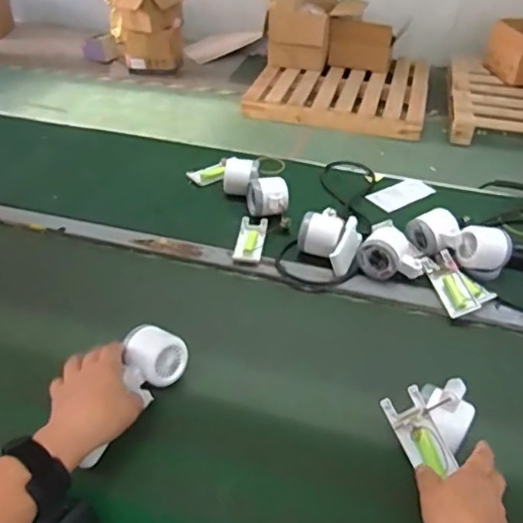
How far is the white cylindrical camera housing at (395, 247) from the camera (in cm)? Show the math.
Edge pixels: (373, 225), (422, 275)
True span: about 10.0 cm
Span in pixels = sqrt((422 - 373)^2 + (275 - 225)^2) = 70 px
Focal length: about 550 px
Distance = focal length * true span / span in pixels = 550 * 10.0 / 70 = 78.6 cm
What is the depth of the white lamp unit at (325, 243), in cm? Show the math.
Edge pixels: (356, 218), (333, 275)
True span: about 9.0 cm
Span in pixels = sqrt((356 - 333)^2 + (275 - 218)^2) = 61 px
Distance = focal length * true span / span in pixels = 550 * 9.0 / 61 = 81.1 cm
